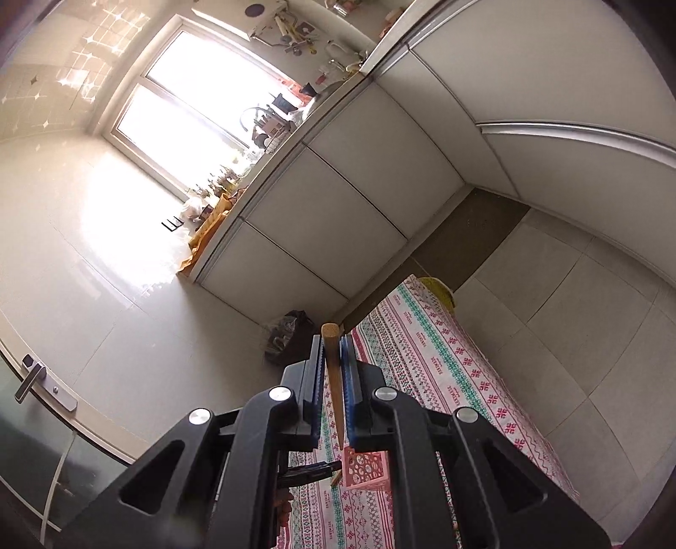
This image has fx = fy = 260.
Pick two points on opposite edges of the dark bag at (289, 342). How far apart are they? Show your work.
Actual size ≈ 26.3 cm
Opposite edges: (280, 367), (302, 310)
Apparent size = sqrt((302 - 280)^2 + (367 - 310)^2) = 61 px
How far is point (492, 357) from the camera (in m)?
0.61
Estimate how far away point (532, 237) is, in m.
0.68
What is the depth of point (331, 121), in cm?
87.5
